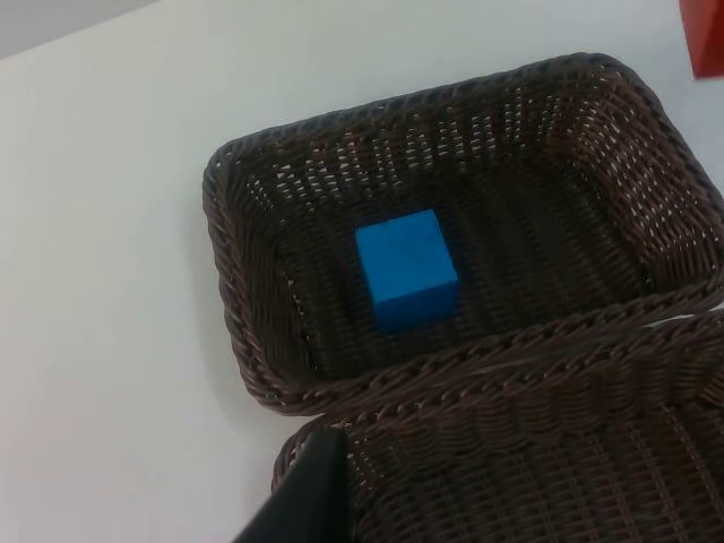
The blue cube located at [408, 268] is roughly 2 inches across.
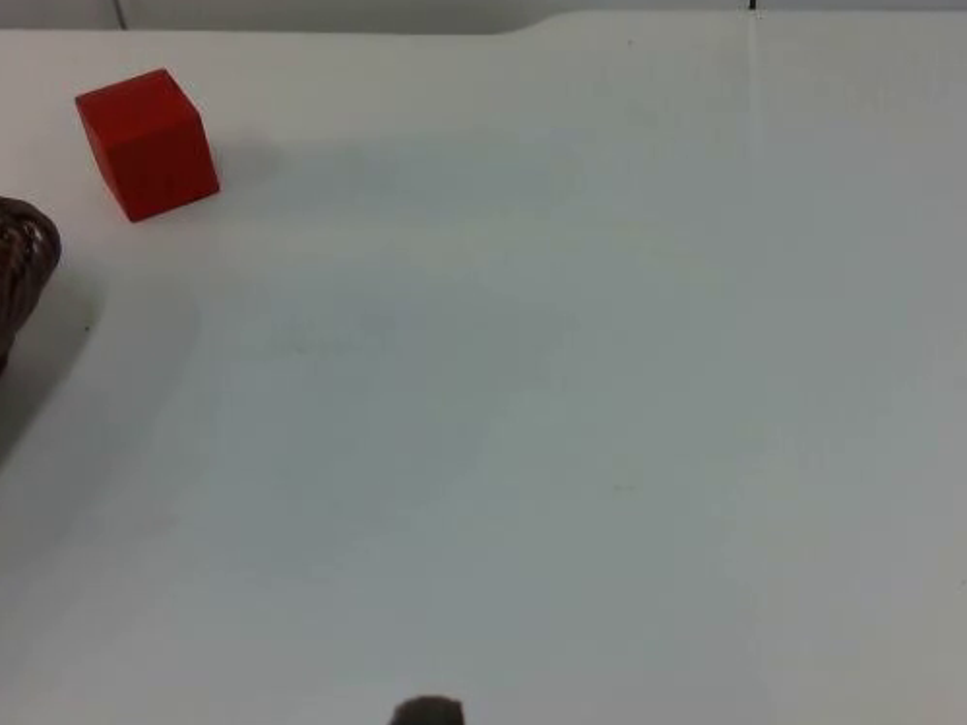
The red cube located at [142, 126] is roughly 2 inches across.
